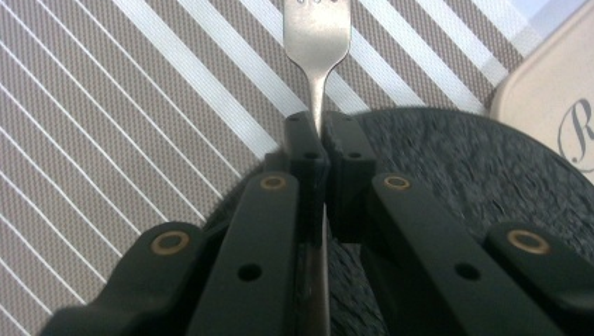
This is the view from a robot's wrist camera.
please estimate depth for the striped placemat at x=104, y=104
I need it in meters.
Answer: About 0.140 meters
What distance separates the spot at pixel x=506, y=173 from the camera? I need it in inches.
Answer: About 5.2 inches
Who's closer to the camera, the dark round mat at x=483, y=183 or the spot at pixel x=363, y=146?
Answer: The spot at pixel x=363, y=146
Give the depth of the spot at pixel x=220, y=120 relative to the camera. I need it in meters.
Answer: About 0.143 meters
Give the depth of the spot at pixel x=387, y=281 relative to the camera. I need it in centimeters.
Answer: About 7.3 centimeters
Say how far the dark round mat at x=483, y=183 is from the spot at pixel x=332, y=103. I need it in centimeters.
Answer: About 7.6 centimeters
